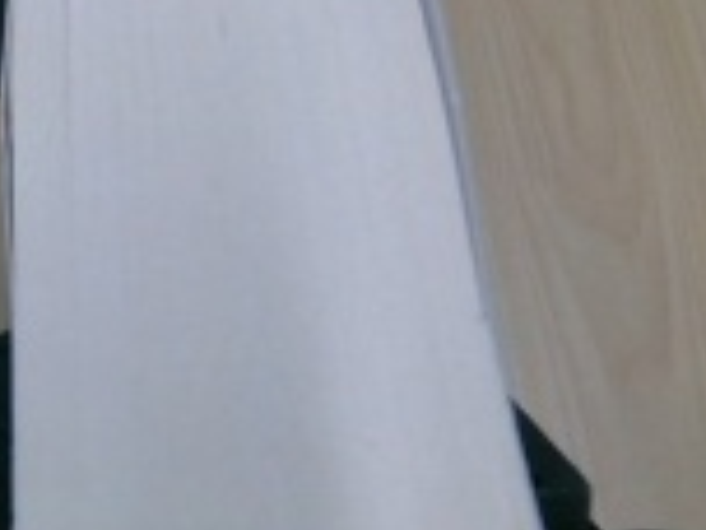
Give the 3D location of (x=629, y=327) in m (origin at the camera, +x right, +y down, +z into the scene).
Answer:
(0.089, 0.022, 0.362)

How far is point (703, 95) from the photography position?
0.424 metres

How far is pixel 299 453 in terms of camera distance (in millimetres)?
72

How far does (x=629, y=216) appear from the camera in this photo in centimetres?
38.8

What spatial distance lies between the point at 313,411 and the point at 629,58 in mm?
382

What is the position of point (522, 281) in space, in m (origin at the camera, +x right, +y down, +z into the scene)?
(0.055, 0.006, 0.365)

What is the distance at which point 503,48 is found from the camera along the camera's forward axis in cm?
42.4

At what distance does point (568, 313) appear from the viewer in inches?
14.22

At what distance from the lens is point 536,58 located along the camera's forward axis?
42.4 centimetres

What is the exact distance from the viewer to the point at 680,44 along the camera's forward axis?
43.8 cm

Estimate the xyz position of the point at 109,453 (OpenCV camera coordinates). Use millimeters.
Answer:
(-17, 14, 70)

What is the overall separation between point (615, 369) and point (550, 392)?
24 millimetres

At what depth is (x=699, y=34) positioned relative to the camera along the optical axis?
44.1 centimetres

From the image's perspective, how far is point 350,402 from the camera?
0.075m
